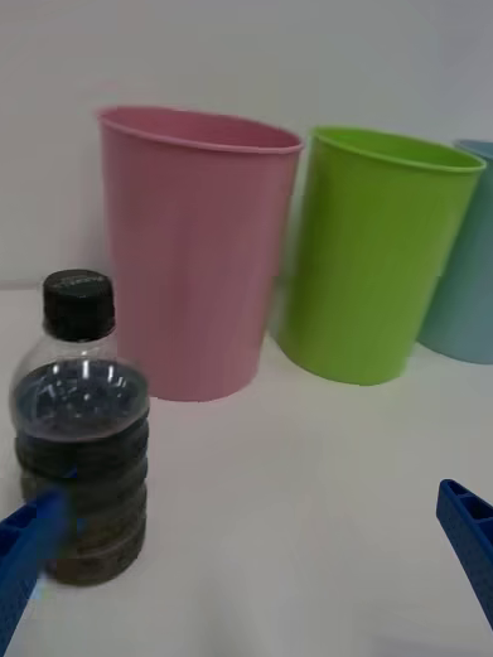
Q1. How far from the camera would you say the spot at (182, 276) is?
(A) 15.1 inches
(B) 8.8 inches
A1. (A)

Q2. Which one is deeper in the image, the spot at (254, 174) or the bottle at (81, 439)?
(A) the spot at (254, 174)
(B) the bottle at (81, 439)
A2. (A)

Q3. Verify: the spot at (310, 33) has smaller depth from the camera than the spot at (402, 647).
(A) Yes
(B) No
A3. (B)

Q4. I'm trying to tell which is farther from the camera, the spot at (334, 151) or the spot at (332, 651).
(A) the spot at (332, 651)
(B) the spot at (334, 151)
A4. (B)

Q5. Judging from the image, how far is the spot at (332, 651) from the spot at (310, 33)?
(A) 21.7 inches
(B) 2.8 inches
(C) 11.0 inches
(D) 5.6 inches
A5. (A)

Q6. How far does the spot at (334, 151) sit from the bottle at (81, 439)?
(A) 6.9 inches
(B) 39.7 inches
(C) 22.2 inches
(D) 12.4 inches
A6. (D)

